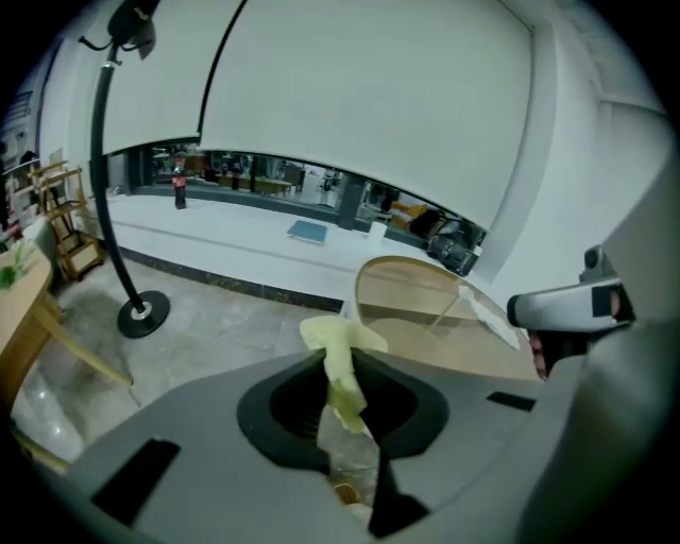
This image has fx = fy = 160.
Let me know whether the point at (411, 245) is farther from the camera than 500 mm. (yes/no)

Yes.

Compared with the point at (459, 249), is the point at (325, 244) farther from the camera? (yes/no)

No.

Please estimate how far the point at (251, 249) lies from the point at (191, 278).

About 482 mm.

